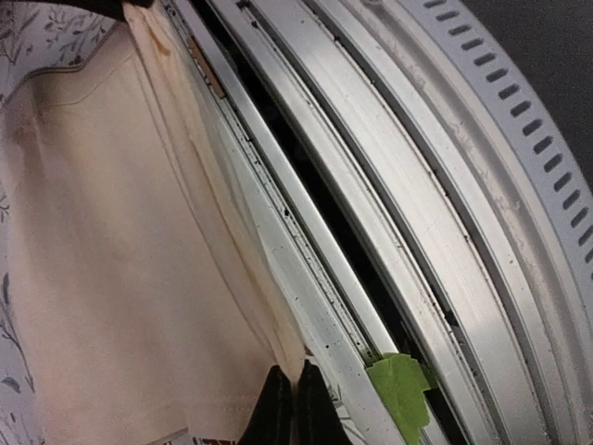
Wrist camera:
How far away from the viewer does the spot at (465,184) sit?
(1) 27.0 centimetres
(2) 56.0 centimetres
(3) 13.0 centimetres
(3)
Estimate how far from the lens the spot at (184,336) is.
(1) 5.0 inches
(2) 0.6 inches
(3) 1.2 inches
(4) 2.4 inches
(1)
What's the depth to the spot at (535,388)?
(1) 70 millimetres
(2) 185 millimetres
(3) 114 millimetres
(3)
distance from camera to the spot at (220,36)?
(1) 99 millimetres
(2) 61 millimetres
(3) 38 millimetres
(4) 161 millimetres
(4)
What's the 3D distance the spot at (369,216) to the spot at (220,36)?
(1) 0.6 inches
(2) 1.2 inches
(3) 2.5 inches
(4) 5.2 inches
(4)
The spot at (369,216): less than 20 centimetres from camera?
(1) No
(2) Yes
(2)
